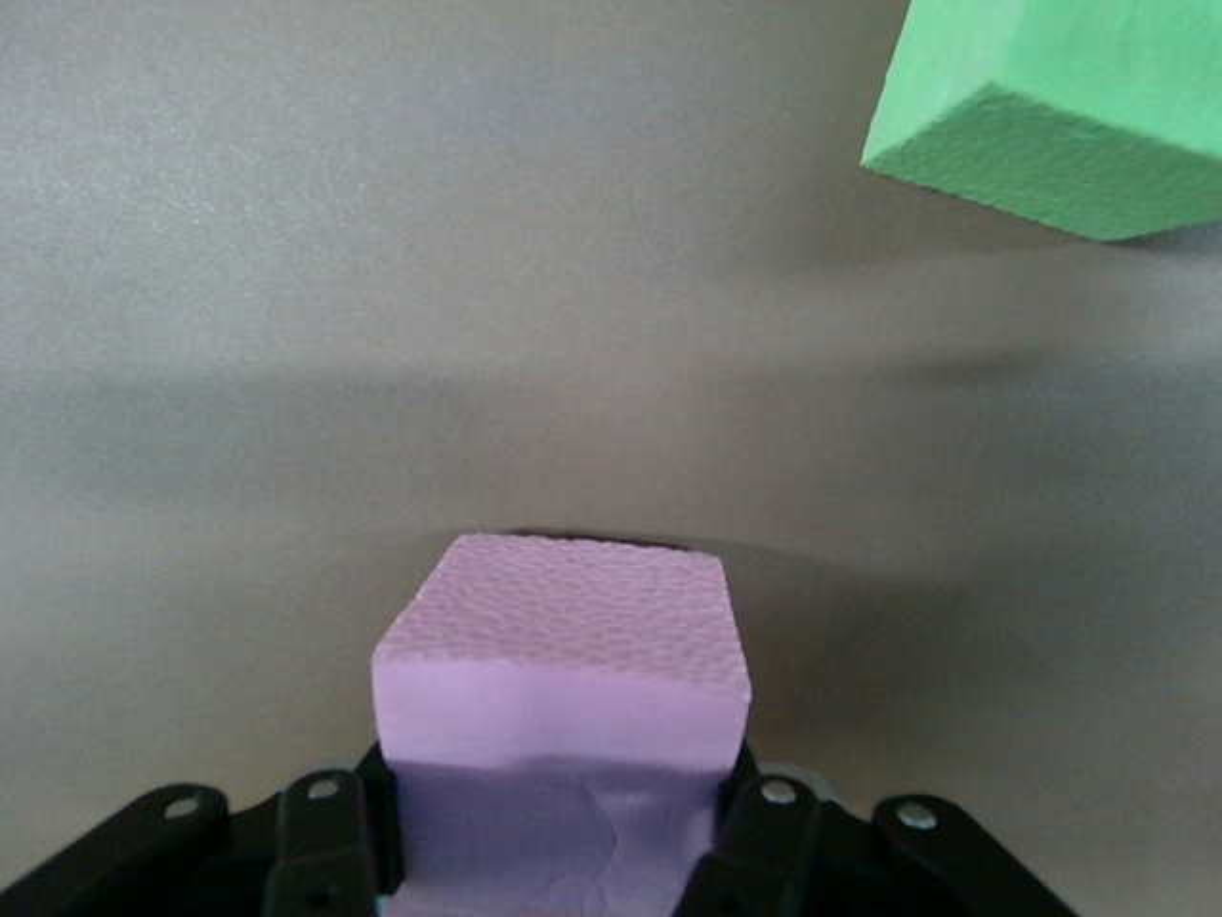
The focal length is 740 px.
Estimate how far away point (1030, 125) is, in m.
0.121
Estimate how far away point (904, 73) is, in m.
0.150
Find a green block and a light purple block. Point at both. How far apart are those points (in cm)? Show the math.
Green block: at (1058, 113), depth ≈ 11.5 cm
Light purple block: at (562, 688), depth ≈ 11.3 cm
Difference in the image plane ≈ 11.8 cm
Depth difference = 11.5 - 11.3 = 0.2 cm
Distance = √(difference in the image plane² + depth difference²) = √(11.8² + 0.2²) = 11.8 cm
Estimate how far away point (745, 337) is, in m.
0.174
